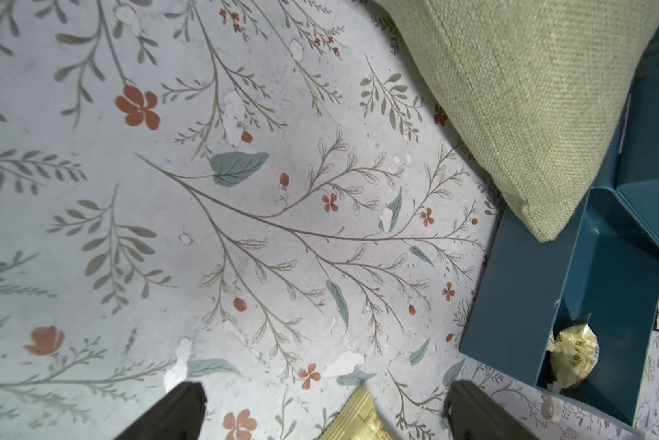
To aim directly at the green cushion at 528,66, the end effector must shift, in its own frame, up.
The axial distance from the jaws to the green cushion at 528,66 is 8.6 cm.
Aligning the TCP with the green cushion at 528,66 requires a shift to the right.
